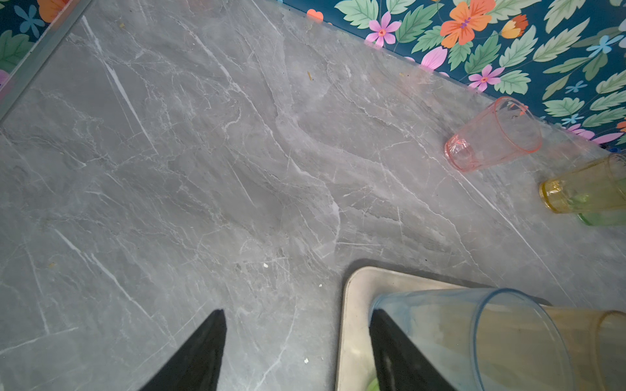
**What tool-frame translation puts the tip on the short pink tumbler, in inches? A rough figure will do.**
Right by 11 inches, up by 1 inch, forward by 9 inches

